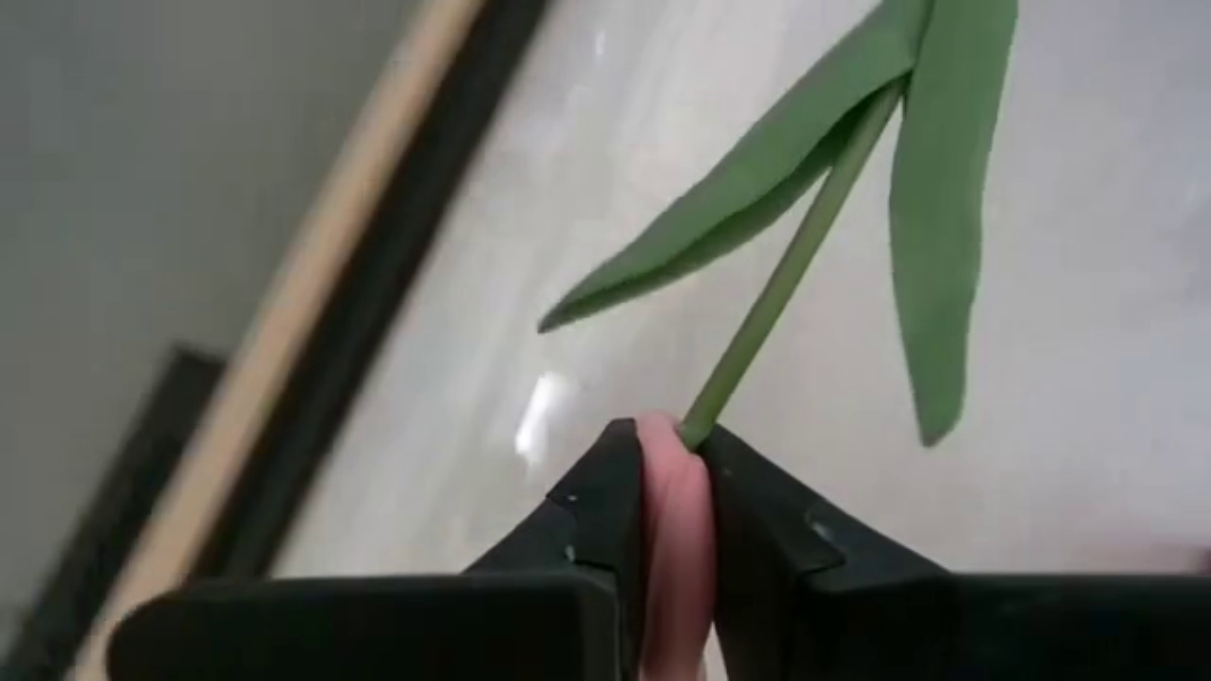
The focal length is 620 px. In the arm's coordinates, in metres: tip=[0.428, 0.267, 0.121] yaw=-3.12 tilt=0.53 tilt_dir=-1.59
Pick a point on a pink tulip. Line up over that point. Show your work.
Pink tulip: pixel (666, 549)
Spot straight below the gripper: (668, 453)
Gap right in the image ≈ -0.003 m
Gap up in the image ≈ -0.013 m
Image right, in the arm's axes = (cos(yaw), sin(yaw)) = (cos(-3.12), sin(-3.12)) = (-1.000, -0.022)
Image up, in the arm's axes = (-sin(yaw), cos(yaw)) = (0.022, -1.000)
Move = gap right × image right + gap up × image up = -0.003 × (-1.000, -0.022) + (-0.013) × (0.022, -1.000) = (0.003, 0.013) m
Target = tip + move = (0.428, 0.267) + (0.003, 0.013) = (0.431, 0.280) m
Length of the move = √(0.003² + 0.013²) = 0.013 m
Already lined up (within 0.02 m)? 0.013 < 0.02, so yes
